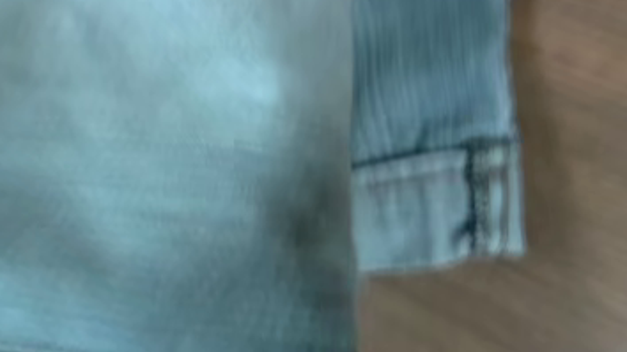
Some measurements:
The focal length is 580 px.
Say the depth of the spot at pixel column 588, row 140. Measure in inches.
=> 6.8 inches.
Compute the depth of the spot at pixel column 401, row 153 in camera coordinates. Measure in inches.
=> 7.3 inches.
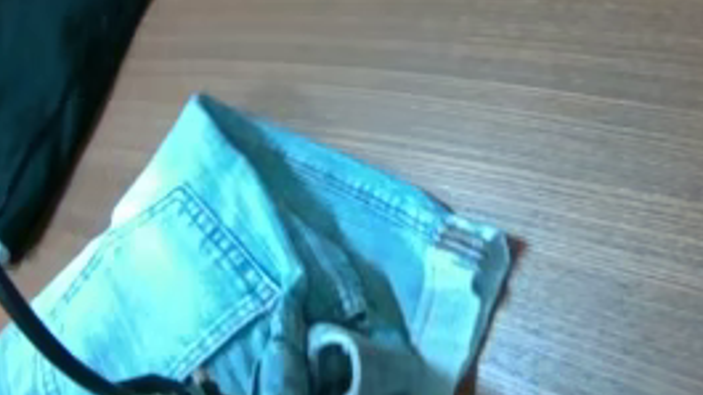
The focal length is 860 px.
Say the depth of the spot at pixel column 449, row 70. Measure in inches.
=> 17.9 inches.
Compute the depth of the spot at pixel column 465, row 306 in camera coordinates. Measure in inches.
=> 15.2 inches.
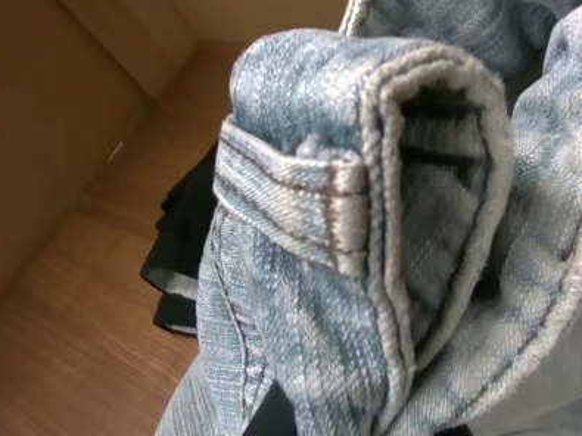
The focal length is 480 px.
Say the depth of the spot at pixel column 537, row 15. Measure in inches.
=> 3.4 inches.
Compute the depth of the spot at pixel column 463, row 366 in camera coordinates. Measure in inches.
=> 2.5 inches.
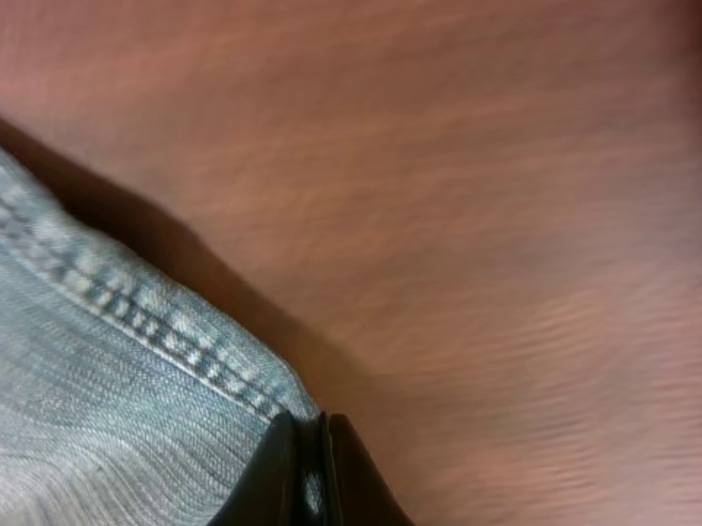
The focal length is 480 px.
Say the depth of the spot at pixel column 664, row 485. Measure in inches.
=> 4.3 inches.
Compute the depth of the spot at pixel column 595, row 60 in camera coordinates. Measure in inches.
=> 4.2 inches.
